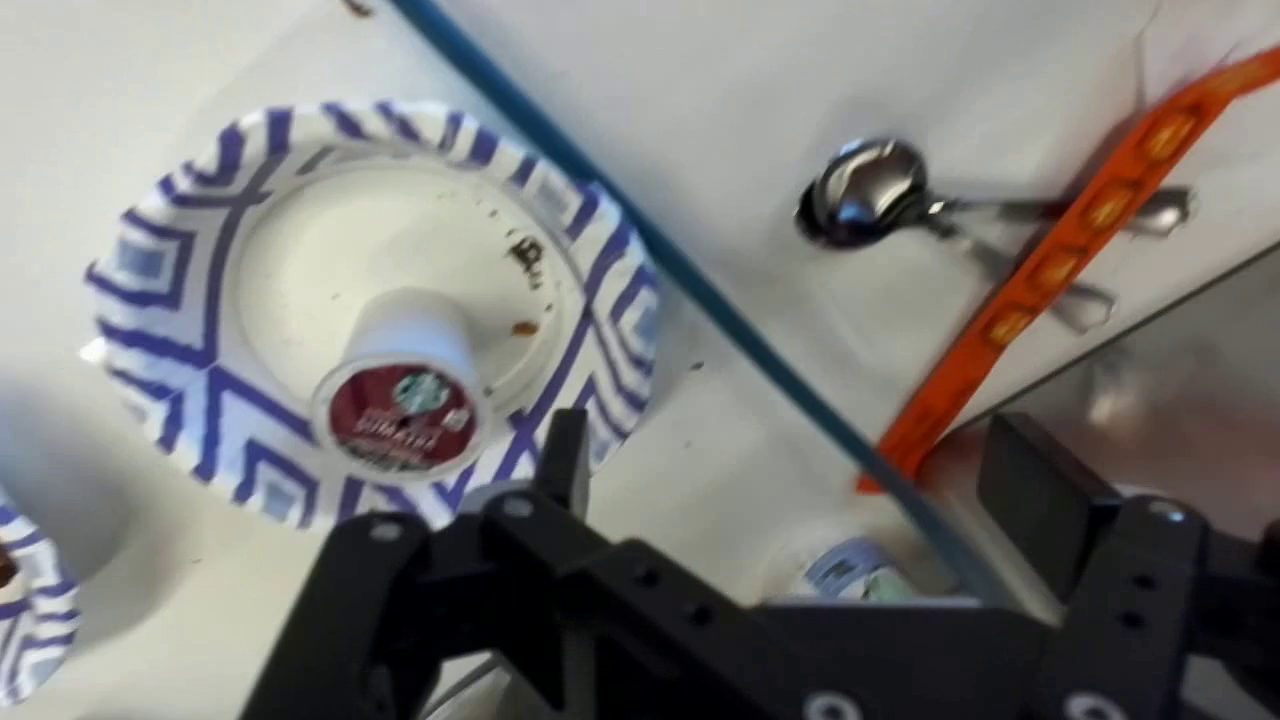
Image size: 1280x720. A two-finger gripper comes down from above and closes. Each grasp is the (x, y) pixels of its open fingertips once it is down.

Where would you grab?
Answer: [[838, 264], [899, 98]]

